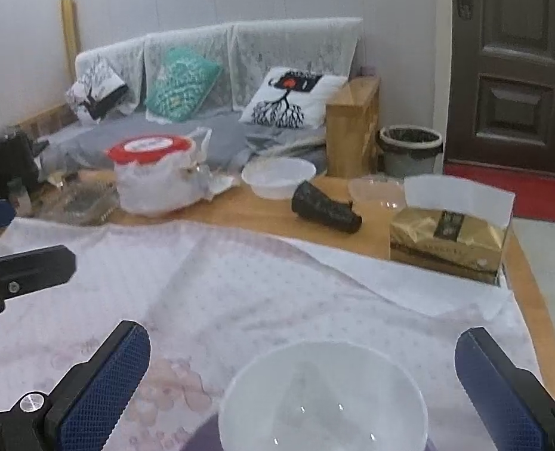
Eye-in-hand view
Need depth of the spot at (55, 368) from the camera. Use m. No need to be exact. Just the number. 0.35
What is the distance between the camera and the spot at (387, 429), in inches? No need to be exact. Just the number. 7
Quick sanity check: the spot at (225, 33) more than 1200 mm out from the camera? yes
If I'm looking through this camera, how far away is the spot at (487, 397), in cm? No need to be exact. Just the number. 8
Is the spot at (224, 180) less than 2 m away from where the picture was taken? yes
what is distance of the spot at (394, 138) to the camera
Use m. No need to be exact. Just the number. 1.61
